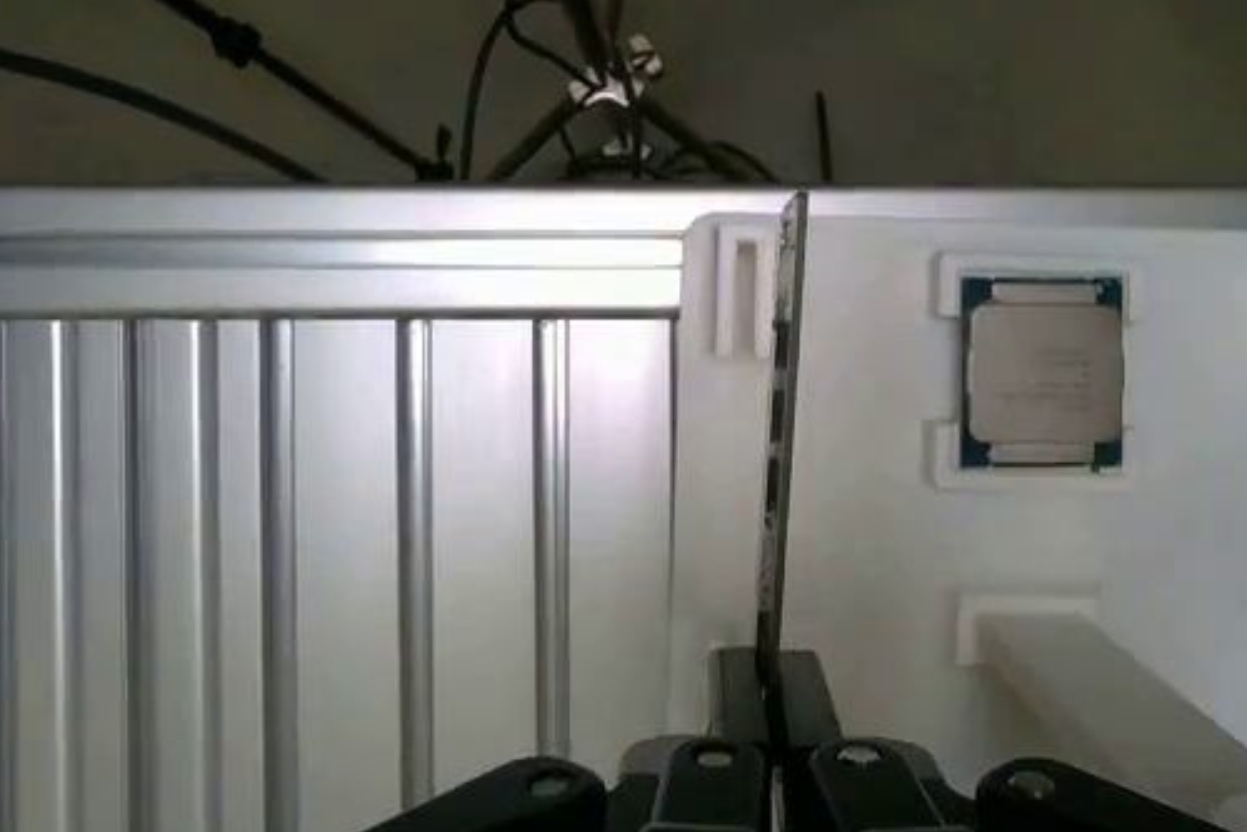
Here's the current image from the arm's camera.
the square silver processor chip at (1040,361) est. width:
4.3 centimeters
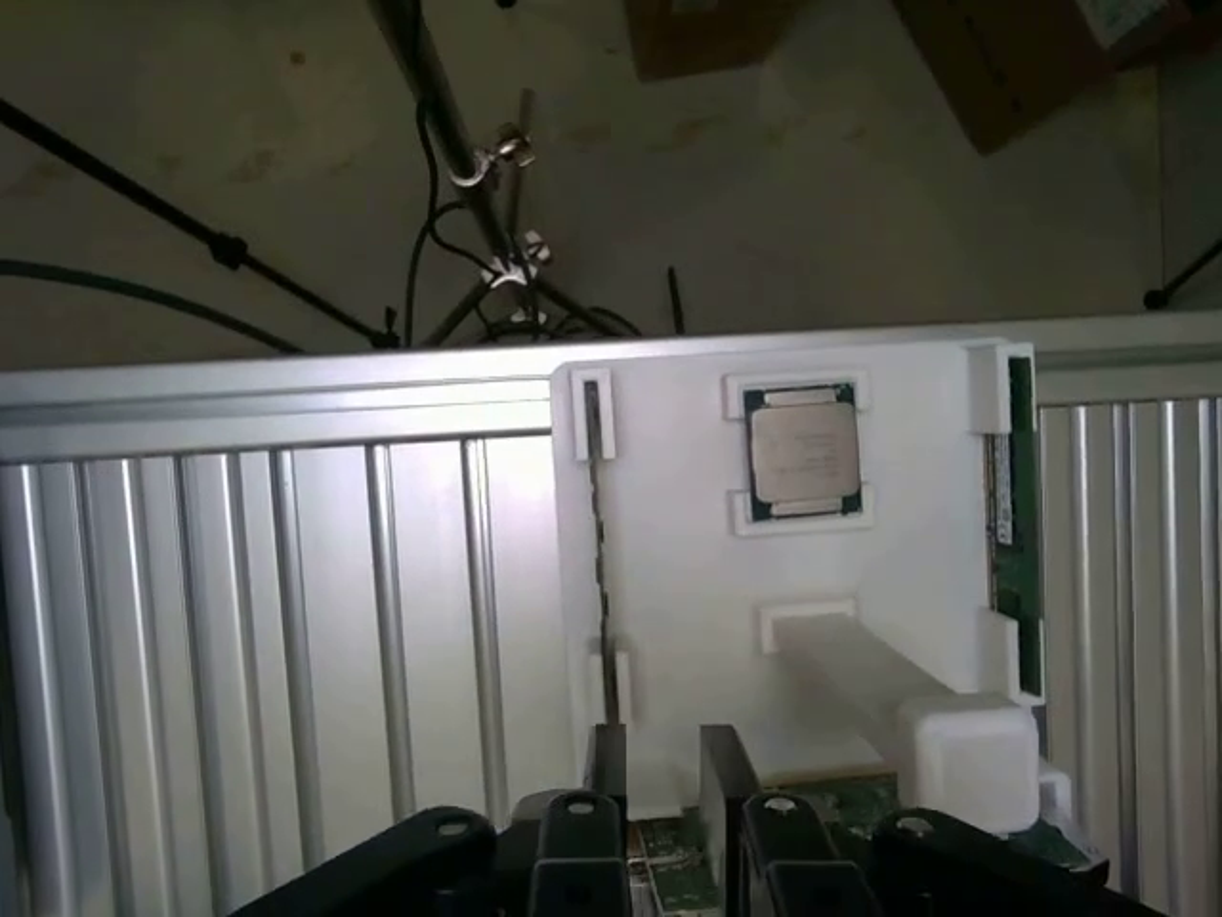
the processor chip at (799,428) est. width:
4.4 centimeters
